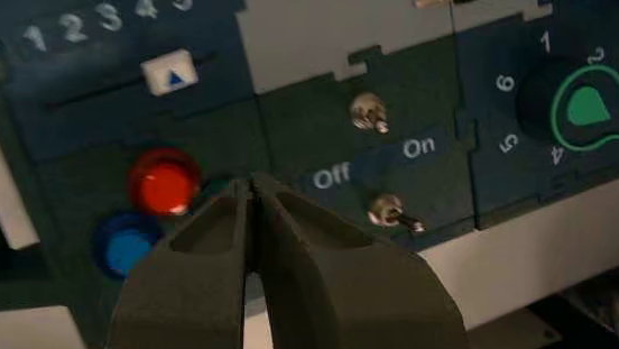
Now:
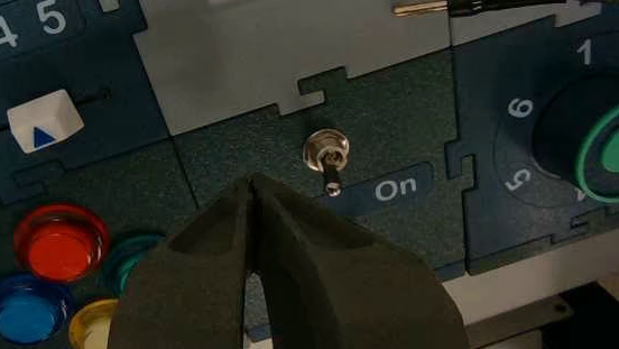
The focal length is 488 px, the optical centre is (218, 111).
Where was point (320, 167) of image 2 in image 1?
[363, 126]
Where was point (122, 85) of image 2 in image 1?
[225, 52]
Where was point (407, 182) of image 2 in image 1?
[427, 142]
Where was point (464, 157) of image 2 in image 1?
[468, 122]
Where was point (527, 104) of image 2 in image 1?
[510, 80]
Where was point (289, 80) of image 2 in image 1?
[342, 53]
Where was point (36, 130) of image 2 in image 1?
[171, 73]
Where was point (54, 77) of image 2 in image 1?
[176, 43]
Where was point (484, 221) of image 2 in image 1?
[487, 179]
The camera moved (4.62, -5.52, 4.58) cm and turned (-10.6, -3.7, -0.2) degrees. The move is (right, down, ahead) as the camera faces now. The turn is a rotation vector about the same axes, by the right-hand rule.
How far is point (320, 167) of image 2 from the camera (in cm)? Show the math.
Same point in image 1: (363, 126)
Lens distortion: small
Without the rotation = (363, 126) rotated by (10.6, 3.7, 0.2) degrees = (400, 35)
Shift in y = 35 − 167 = -132 px
Pixels from centre = 35 − 111 = -76 px
Depth = (focal length × move down − pixels from centre × move ahead) ÷ shift = (488 × (-5.52) − (-76) × 4.58) ÷ (-132) = (-2693.76 − (-348.08)) ÷ (-132) = -2345.68 ÷ (-132) = 17.8 cm
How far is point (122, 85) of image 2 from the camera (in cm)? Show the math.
Same point in image 1: (225, 52)
Lens distortion: small
Without the rotation = (225, 52) rotated by (10.6, 3.7, 0.2) degrees = (258, -43)
Shift in x = 258 − 122 = 136 px
Pixels from centre = 258 − 218 = 40 px
Depth = (focal length × move right − pixels from centre × move ahead) ÷ shift = (488 × 4.62 − 40 × 4.58) ÷ 136 = (2254.56 − 183.2) ÷ 136 = 2071.36 ÷ 136 = 15.2 cm
